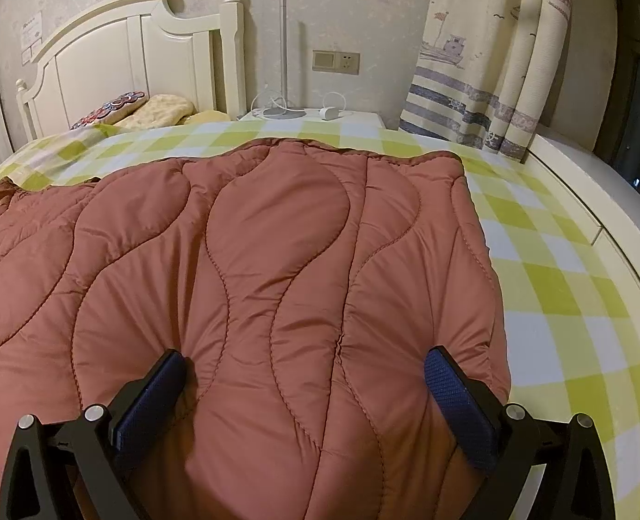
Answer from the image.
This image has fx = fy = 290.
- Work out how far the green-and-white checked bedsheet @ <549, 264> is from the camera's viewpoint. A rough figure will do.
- The camera is 21 centimeters from the green-and-white checked bedsheet @ <549, 264>.
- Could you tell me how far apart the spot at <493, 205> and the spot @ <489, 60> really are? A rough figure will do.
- I get 45 centimeters.
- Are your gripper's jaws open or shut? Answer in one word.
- Open
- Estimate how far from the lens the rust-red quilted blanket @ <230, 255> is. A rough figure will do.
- Its depth is about 13 centimeters.
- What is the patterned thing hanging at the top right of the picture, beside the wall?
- A curtain
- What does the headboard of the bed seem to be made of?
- It seems to be made of white-painted wood.
